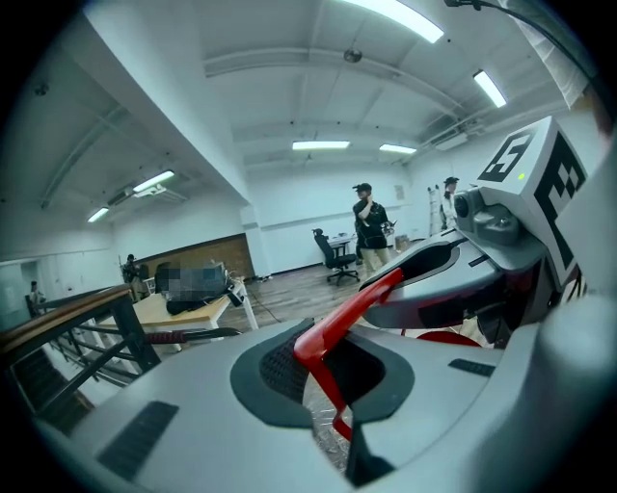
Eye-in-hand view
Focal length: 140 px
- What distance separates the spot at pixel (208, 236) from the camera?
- Approximately 3.87 m
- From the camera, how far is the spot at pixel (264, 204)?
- Approximately 4.08 m
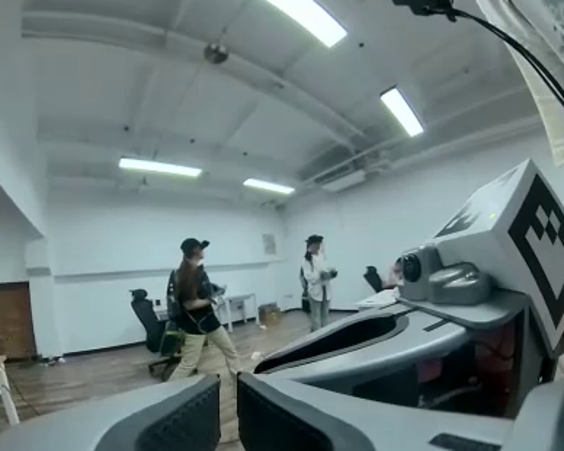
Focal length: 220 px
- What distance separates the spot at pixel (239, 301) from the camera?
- Approximately 4.98 m
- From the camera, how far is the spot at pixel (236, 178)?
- Approximately 4.94 m
